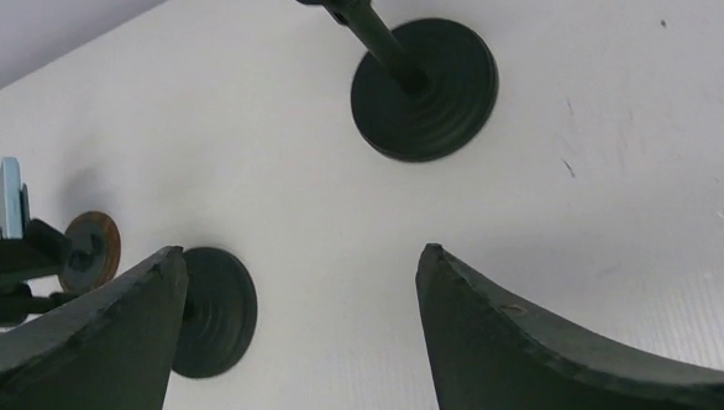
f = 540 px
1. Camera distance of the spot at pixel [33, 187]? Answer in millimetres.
about 601 millimetres
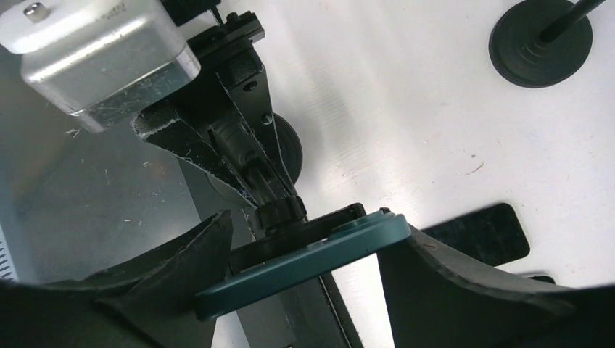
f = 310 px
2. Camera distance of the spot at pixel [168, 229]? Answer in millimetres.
about 474 millimetres
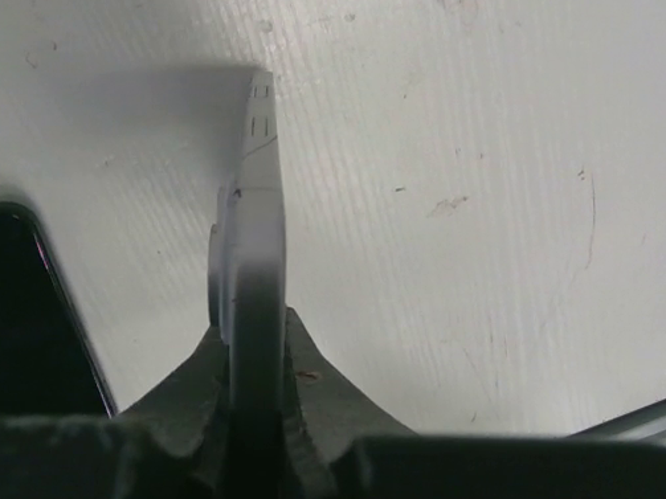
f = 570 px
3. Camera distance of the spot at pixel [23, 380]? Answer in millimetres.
about 220 millimetres
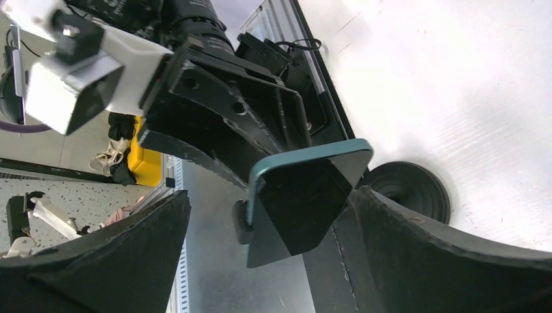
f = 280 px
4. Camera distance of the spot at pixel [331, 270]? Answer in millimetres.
about 394 millimetres
